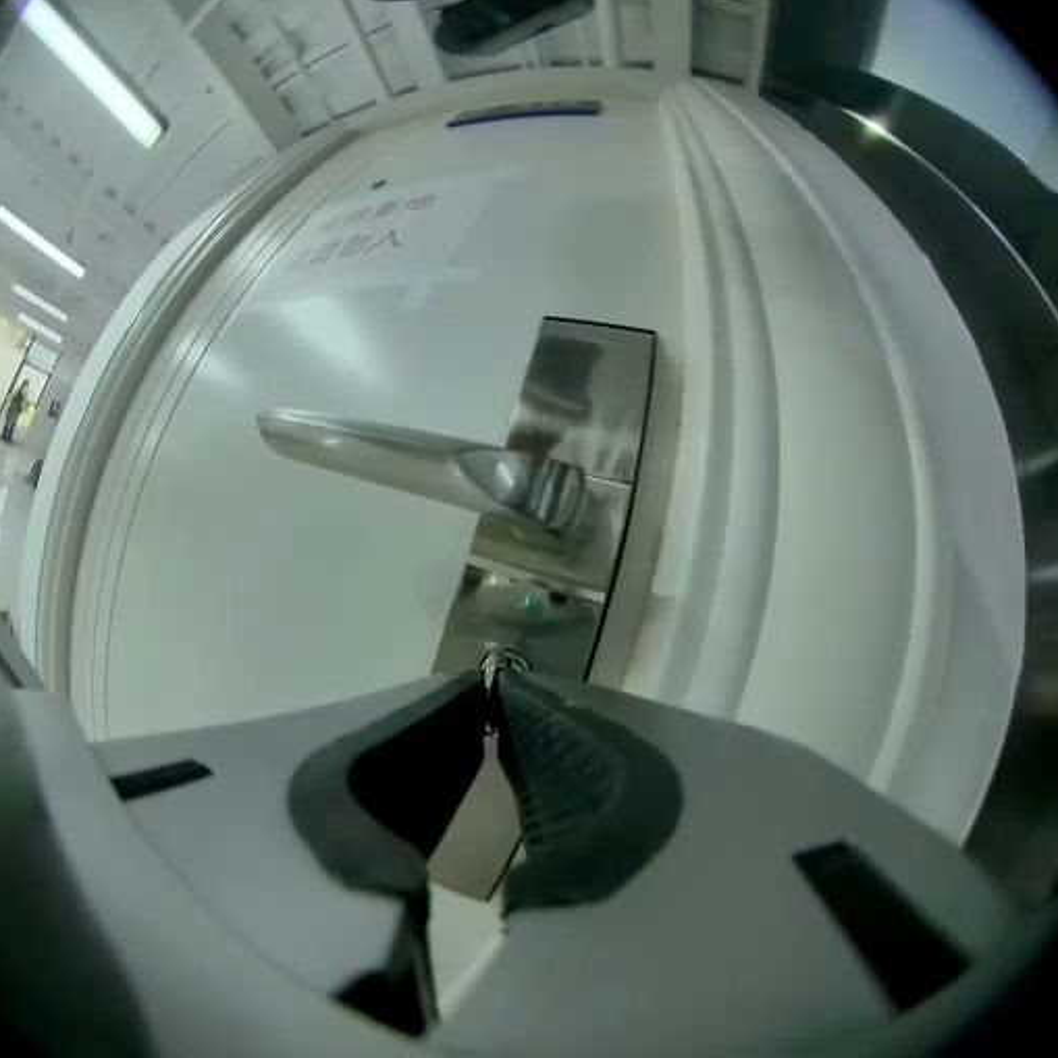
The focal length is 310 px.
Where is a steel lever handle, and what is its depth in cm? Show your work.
Location: (387, 452)
Endpoints: (412, 493), (429, 433)
Size in pixels = √((429 − 412)² + (493 − 433)²) = 62 px
Physical size ≈ 2.0 cm
Distance = focal length × physical size / size in pixels = 310 × 2.0 / 62 = 10.0 cm
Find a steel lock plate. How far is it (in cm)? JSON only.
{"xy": [572, 514], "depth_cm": 9.2}
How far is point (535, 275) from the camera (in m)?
0.19
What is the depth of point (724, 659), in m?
0.09
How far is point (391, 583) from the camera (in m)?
0.16
